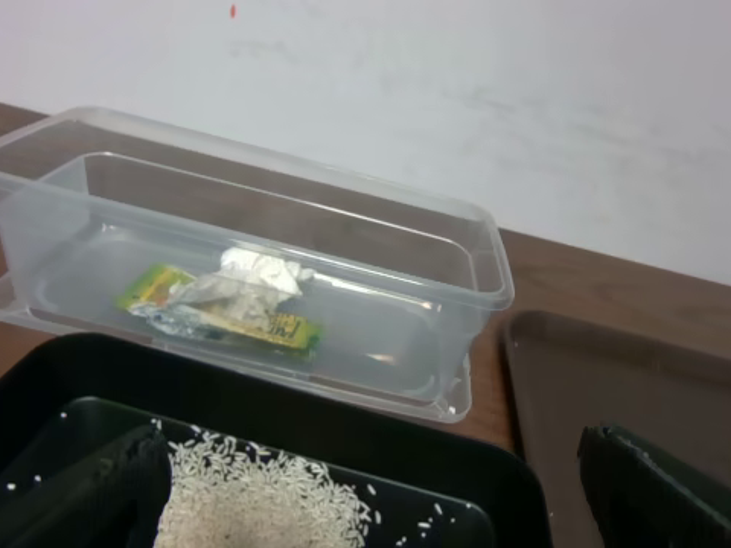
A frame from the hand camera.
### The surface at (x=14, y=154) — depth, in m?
0.308 metres

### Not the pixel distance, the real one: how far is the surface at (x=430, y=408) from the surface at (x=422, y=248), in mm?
130 millimetres

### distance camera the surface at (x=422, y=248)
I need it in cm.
39.9 centimetres

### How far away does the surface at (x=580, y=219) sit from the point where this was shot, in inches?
23.9 inches

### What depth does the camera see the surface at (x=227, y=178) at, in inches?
15.1 inches

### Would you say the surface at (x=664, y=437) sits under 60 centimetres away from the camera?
Yes

